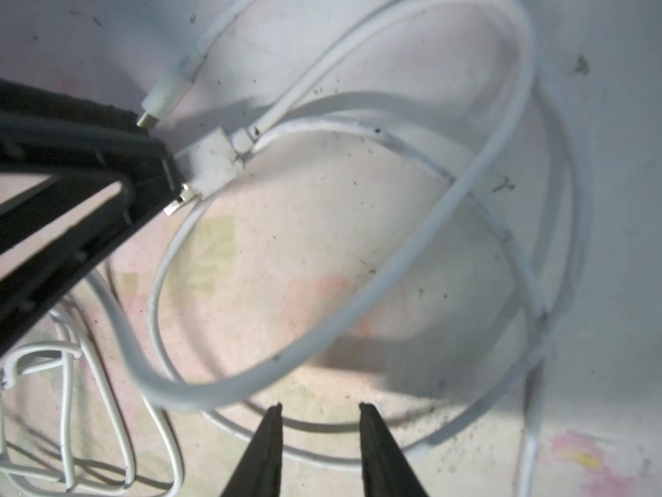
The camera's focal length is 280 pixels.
> Looking at this photo, is the spot at pixel (451,158) or the spot at pixel (69,303) farther from where the picture was taken?
The spot at pixel (69,303)
> How far do you reckon the spot at pixel (466,385) is from the spot at pixel (451,158) (millimeters)? No need to be exact.
72 millimeters
> does the spot at pixel (581,405) exceed 38 millimeters in distance from the camera
Yes
> What distance separates the spot at pixel (585,345) from the camera (millimeters)? No need to be exact.
90 millimeters
> how far apart the spot at pixel (585,345) and the spot at pixel (581,405)
Measure in millimeters. No need to be exact.
19 millimeters
